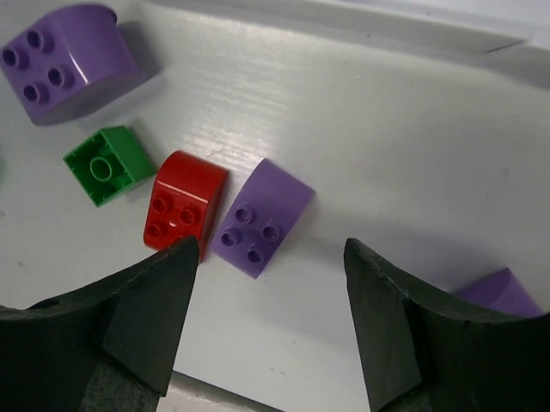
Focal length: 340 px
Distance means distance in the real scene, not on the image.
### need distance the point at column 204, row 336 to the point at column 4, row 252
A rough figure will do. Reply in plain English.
A straight line from the point at column 204, row 336 to the point at column 4, row 252 would be 16 cm long.

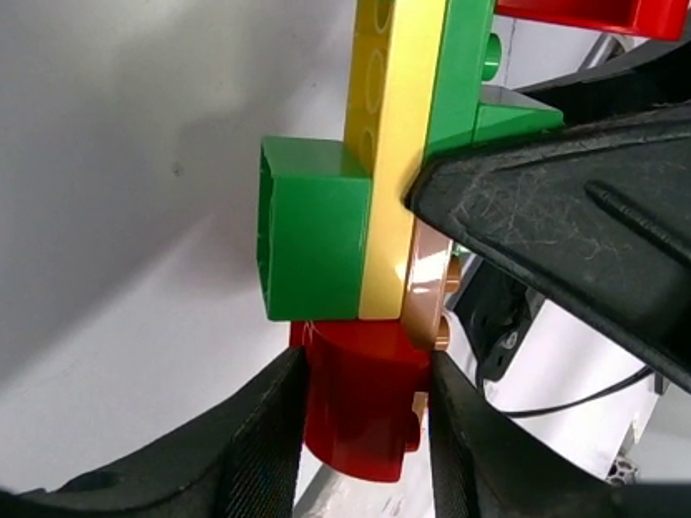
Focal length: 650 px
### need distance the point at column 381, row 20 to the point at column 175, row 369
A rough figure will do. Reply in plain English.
A straight line from the point at column 381, row 20 to the point at column 175, row 369 would be 12 cm long.

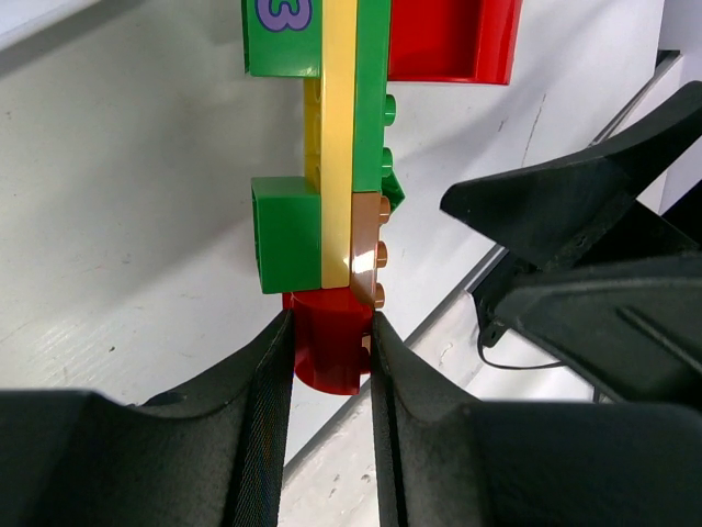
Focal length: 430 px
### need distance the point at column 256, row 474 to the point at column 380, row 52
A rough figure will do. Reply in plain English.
A straight line from the point at column 256, row 474 to the point at column 380, row 52 would be 10 cm long.

